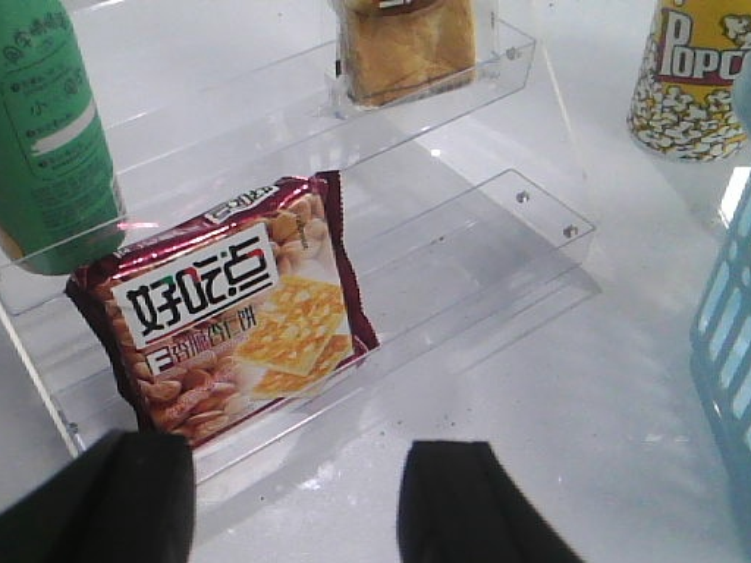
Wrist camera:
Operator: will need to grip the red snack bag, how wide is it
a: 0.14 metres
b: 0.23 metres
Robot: a: 0.14 metres
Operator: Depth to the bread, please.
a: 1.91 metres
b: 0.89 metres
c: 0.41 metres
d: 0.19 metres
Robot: c: 0.41 metres
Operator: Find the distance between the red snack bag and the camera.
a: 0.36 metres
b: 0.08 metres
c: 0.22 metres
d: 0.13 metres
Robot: a: 0.36 metres
